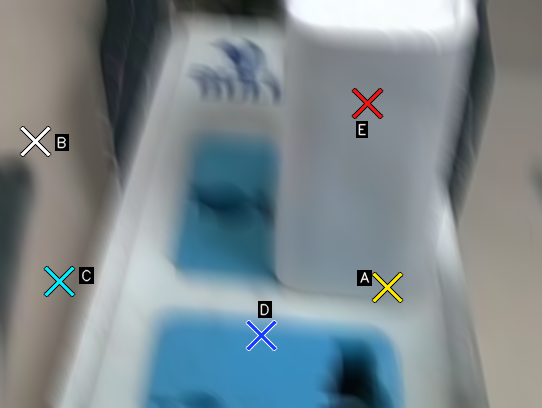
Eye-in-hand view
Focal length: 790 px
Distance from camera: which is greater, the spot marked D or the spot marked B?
The spot marked B.

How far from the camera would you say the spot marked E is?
0.102 m.

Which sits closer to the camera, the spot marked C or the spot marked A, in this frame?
The spot marked A.

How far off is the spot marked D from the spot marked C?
0.073 m.

